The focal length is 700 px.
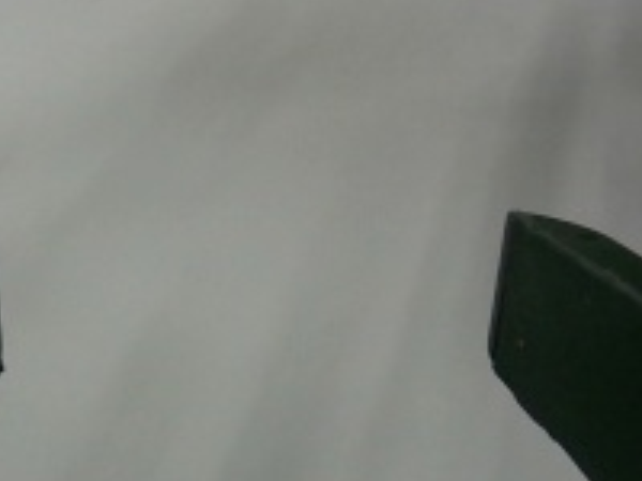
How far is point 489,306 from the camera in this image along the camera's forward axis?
10.05 inches

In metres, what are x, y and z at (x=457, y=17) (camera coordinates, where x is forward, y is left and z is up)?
(0.356, -0.065, 0.111)

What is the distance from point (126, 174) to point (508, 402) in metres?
0.154

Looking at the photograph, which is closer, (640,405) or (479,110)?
(640,405)

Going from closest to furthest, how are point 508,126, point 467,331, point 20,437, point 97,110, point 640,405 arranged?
point 640,405 → point 20,437 → point 467,331 → point 97,110 → point 508,126

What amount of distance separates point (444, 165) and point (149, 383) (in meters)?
0.150

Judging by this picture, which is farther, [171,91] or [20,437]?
[171,91]

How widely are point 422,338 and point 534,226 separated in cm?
14.9

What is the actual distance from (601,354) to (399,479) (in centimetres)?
13.8

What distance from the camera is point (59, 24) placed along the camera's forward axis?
1.010 ft

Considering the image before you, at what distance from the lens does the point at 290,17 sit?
339mm

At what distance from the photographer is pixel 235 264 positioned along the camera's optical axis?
0.246m

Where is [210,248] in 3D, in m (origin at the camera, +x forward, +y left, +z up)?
(0.247, 0.040, -0.003)

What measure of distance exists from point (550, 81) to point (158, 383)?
0.228m

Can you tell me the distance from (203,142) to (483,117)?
0.122 m

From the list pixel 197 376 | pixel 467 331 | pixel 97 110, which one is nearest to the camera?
pixel 197 376

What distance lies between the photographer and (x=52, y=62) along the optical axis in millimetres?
291

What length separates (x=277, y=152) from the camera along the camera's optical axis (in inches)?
11.11

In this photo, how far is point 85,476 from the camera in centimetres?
19.1

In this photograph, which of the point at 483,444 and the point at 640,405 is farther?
the point at 483,444

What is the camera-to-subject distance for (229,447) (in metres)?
0.206

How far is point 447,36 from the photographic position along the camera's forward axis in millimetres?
346

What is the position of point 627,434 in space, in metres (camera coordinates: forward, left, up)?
(0.082, -0.032, -0.020)
